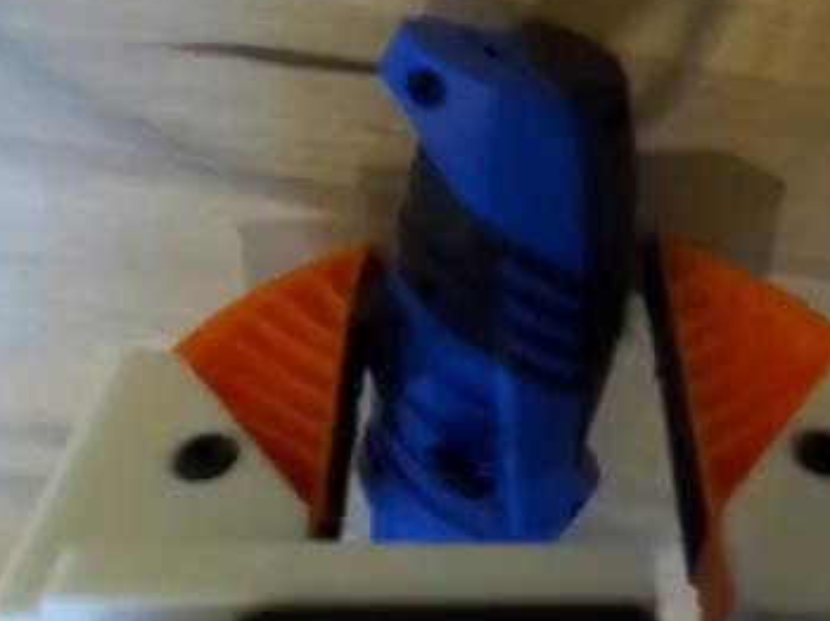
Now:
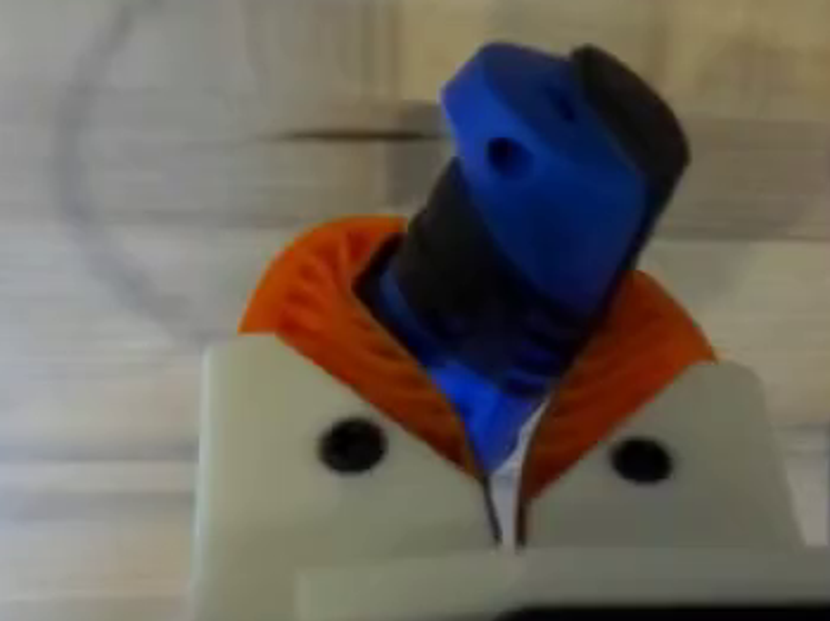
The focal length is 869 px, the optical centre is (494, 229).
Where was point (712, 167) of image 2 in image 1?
out of view
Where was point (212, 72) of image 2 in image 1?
out of view
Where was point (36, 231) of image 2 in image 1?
out of view
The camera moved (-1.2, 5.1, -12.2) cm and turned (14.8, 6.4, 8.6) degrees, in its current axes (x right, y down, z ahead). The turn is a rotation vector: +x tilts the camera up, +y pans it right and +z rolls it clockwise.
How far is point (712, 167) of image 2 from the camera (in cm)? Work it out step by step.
In image 1: out of view, so can't triangulate
Estimated depth ≈ 32.1 cm
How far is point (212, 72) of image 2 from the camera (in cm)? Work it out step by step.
In image 1: out of view, so can't triangulate
Estimated depth ≈ 28.2 cm
